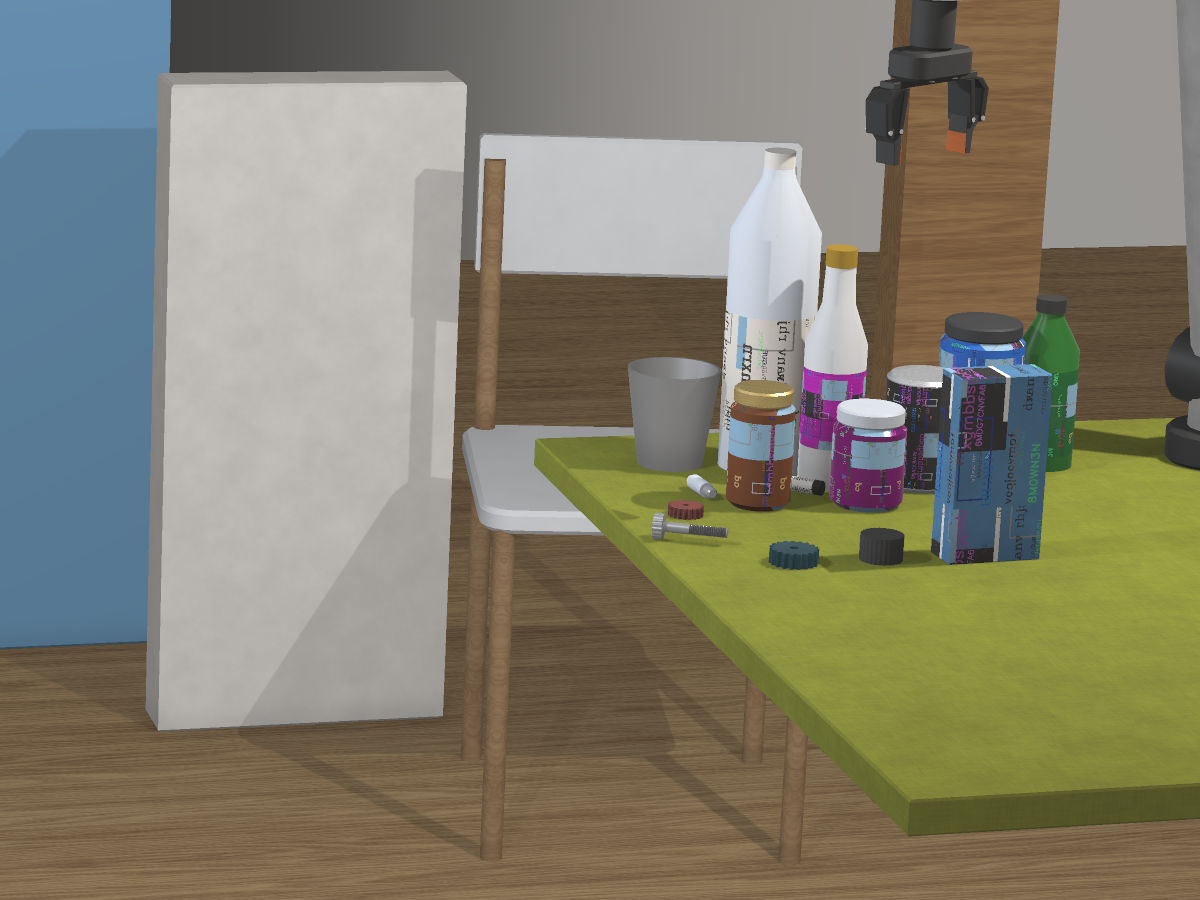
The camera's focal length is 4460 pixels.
how much further is the point at (755, 793) than the gear at (686, 510) from the cam
Report lengths in m. A rough figure will do. Just the number.

1.8

Range to the cap at (881, 546)? Report lengths in m. A rough figure will do. Just the number.

4.0

How much distance separates the camera from the jar at (868, 455)? Report lengths in m. A rough figure will do. Just the number.

4.2

Depth-wise, how much farther is the point at (975, 300) than the point at (796, 186)? Report lengths in m. A rough figure will do. Just the number.

2.4

distance from camera to the point at (546, 701)? Report lengths in m. A rough figure will do. Just the number.

6.2

